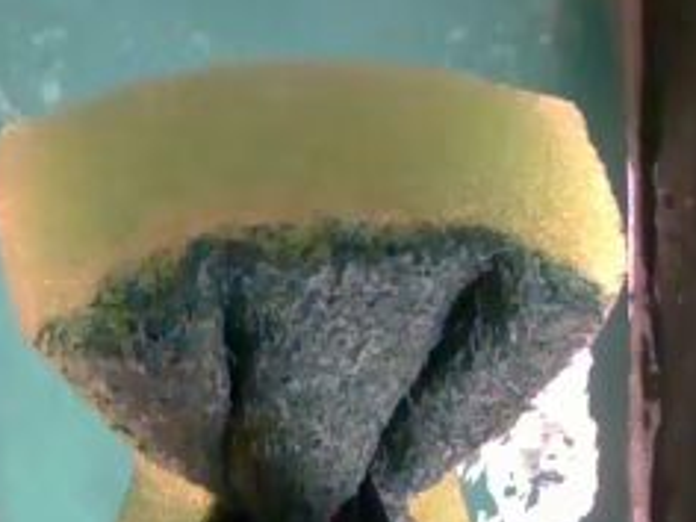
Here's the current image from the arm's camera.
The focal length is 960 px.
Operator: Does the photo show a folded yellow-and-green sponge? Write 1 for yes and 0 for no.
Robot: 1
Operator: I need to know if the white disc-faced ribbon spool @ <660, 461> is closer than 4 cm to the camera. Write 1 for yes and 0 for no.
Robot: I can't see the white disc-faced ribbon spool here.
